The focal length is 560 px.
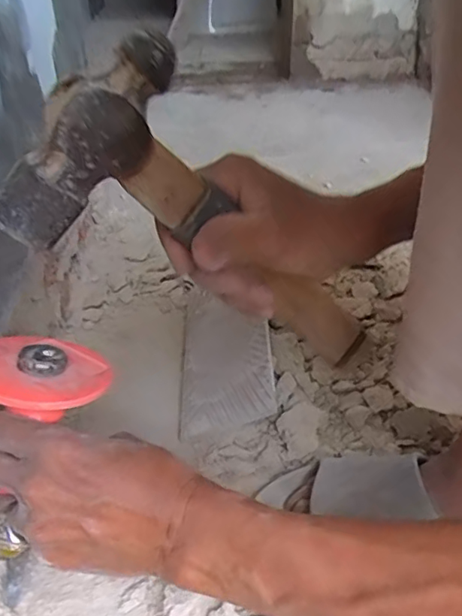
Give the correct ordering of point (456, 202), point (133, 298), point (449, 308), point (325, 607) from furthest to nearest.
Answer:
point (133, 298) → point (449, 308) → point (456, 202) → point (325, 607)

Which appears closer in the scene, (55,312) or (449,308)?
(449,308)

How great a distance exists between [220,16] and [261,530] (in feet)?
7.725

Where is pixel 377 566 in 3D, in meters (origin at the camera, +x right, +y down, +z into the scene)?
(0.061, 0.107, 0.222)

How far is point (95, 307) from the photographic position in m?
0.674

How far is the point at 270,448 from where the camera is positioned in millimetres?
489

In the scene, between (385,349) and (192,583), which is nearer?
(192,583)

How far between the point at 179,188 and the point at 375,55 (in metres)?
1.457

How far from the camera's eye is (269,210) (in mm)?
311

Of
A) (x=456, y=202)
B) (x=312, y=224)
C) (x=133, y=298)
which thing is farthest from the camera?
(x=133, y=298)

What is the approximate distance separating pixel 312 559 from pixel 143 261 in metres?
0.591

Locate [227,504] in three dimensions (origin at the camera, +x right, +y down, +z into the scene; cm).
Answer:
(-0.2, 10.0, 27.9)

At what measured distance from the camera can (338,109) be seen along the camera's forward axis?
1375 millimetres

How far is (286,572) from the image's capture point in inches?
9.71

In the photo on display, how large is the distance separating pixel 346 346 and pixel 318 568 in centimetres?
22.0

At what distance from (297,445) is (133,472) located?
226 mm

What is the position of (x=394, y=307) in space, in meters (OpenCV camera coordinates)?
(0.194, 0.000, 0.653)

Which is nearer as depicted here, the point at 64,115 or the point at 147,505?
the point at 64,115

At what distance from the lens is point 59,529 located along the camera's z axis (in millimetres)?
282

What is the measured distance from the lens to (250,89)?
1.478 m

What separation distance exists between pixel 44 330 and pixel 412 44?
137.9cm

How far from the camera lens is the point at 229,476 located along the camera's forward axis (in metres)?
0.470

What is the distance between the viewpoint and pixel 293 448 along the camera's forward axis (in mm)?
485
